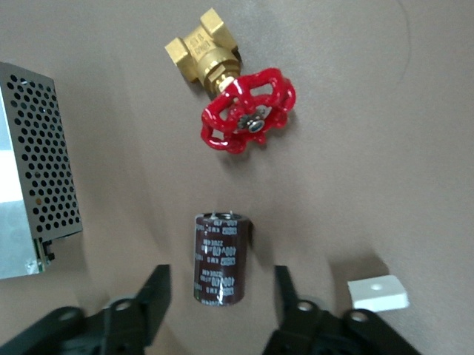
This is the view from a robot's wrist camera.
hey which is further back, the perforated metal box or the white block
Given the perforated metal box and the white block, the farther one from the lens is the perforated metal box.
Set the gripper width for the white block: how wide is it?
Edge to edge, the white block spans 1.0in.
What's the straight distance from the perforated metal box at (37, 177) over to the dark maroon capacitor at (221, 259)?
The distance separating the perforated metal box and the dark maroon capacitor is roughly 4.8in.
